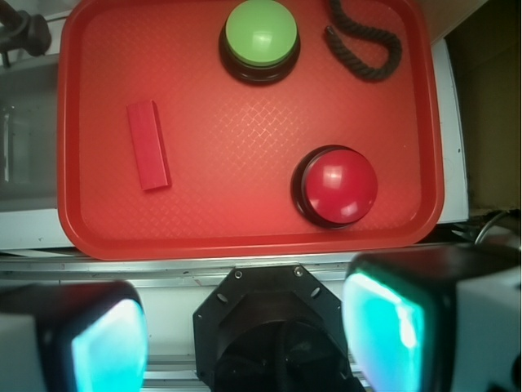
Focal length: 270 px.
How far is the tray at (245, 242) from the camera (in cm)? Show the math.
Real size ≈ 41.0 cm
Edges: (58, 130), (439, 130)
Size in the image = 439 - 58 = 381 px
Depth = focal length × real size / size in the image = 270 × 41.0 / 381 = 29.1 cm
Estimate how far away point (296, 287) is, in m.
0.261
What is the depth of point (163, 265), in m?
0.285
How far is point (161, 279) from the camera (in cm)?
28.4
